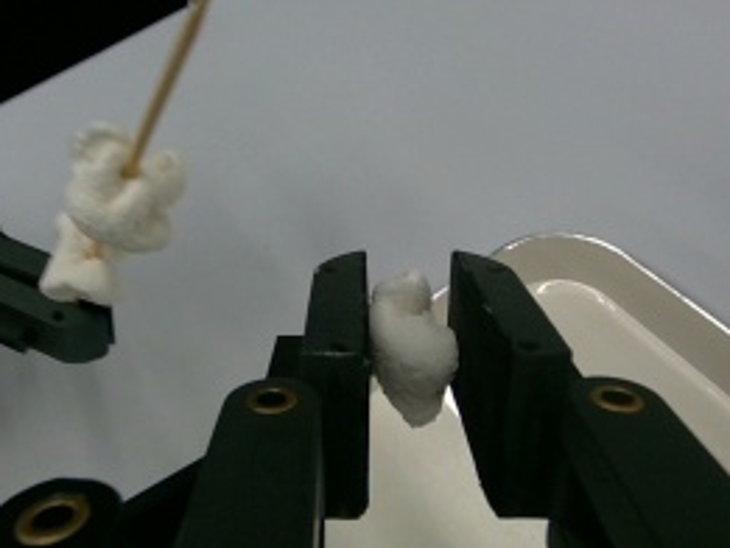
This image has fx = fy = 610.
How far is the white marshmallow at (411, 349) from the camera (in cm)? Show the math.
Real span ≈ 2.0 cm
Edge pixels: (380, 287), (440, 407)
Span in the image = √((440 − 380)² + (407 − 287)²) = 134 px
Depth = focal length × real span ÷ span in the image = 610 × 2.0 ÷ 134 = 9.1 cm
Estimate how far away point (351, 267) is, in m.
0.10
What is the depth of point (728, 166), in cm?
23.1
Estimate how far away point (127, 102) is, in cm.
37.3
